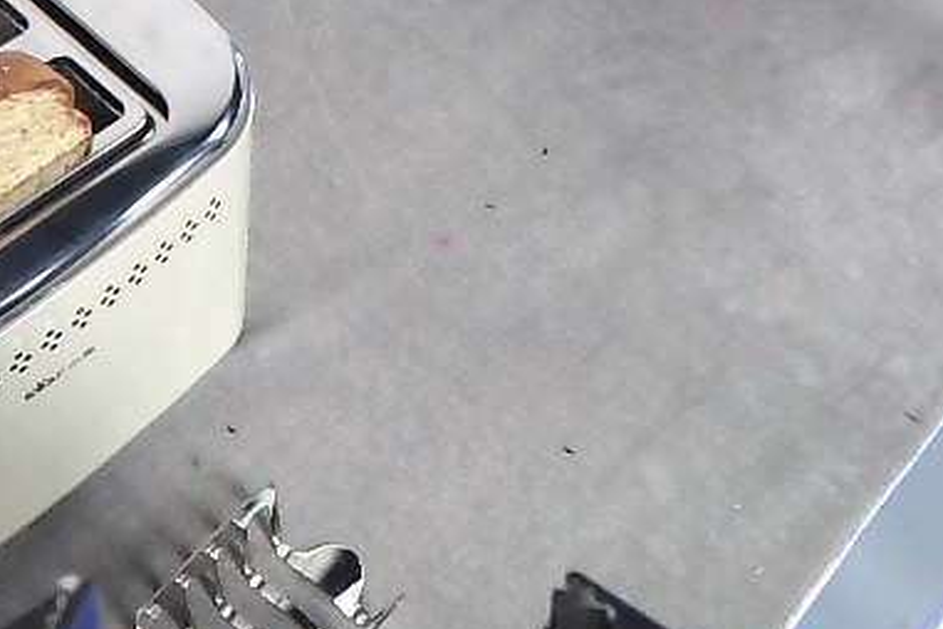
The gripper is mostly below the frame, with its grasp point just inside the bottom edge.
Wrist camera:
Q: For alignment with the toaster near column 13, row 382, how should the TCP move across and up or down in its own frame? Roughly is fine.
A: Go 0.11 metres left and 0.06 metres down.
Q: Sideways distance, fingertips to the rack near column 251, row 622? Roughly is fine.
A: It's 0.03 metres left.
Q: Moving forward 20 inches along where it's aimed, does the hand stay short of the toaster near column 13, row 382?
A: No.
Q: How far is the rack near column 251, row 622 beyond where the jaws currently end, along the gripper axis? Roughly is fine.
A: Estimated 0.32 metres.
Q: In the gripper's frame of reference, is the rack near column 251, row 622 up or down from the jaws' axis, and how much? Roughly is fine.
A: Move the gripper 0.20 metres down.
